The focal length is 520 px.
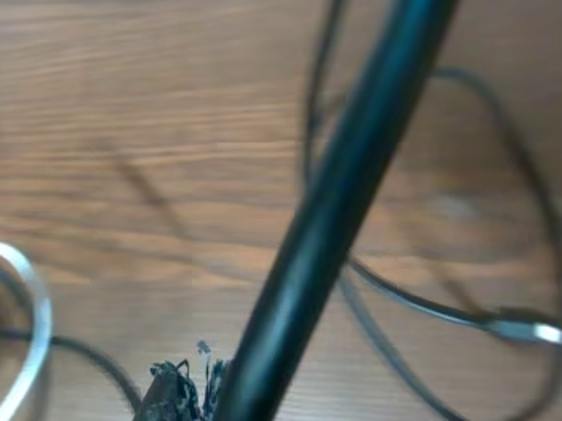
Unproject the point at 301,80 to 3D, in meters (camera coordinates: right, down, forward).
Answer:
(0.011, -0.079, 0.328)

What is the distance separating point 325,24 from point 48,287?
24.4cm

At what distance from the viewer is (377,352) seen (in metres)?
0.284

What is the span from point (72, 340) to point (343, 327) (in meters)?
0.166

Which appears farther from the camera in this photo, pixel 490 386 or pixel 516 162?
pixel 516 162

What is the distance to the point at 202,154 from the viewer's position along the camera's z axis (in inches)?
12.82

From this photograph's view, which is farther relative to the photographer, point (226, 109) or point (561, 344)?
point (226, 109)

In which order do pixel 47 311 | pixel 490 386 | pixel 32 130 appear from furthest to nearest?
pixel 32 130 → pixel 47 311 → pixel 490 386

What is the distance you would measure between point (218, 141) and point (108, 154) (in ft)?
0.252

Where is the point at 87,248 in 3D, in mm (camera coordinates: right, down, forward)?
(-126, 25, 322)

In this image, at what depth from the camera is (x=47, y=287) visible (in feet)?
1.050

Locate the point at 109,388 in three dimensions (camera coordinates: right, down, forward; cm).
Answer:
(-10.3, 10.8, 29.9)

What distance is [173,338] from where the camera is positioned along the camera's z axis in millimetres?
301

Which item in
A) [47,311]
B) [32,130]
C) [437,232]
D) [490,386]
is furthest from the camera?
[32,130]

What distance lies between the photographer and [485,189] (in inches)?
11.70

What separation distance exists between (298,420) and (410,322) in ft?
0.258

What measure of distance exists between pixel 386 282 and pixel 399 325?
0.077 feet

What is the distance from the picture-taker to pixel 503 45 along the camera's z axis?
0.315 m

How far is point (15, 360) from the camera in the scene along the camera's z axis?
0.311 metres

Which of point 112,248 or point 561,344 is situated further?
point 112,248

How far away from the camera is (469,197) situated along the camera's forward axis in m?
0.297

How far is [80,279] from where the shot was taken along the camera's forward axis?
31.8cm

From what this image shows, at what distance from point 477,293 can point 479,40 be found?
0.142m
